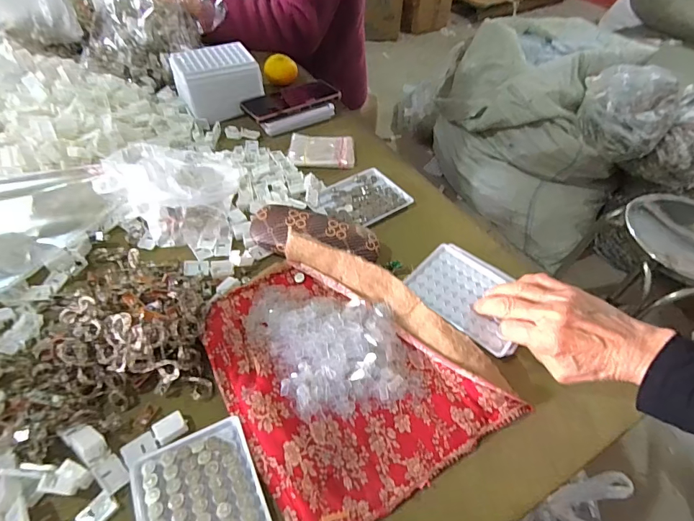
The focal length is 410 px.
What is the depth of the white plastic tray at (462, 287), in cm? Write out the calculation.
Endpoints: (412, 271), (516, 349)
Physical span ≈ 14.9 cm
Span in the image = √((516 - 412)² + (349 - 271)²) = 130 px
Depth = focal length · physical span / span in the image = 410 · 14.9 / 130 = 47.0 cm
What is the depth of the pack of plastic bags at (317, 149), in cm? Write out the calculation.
Endpoints: (288, 149), (355, 153)
Physical span ≈ 10.5 cm
Span in the image = √((355 - 288)² + (153 - 149)²) = 67 px
Depth = focal length · physical span / span in the image = 410 · 10.5 / 67 = 64.3 cm
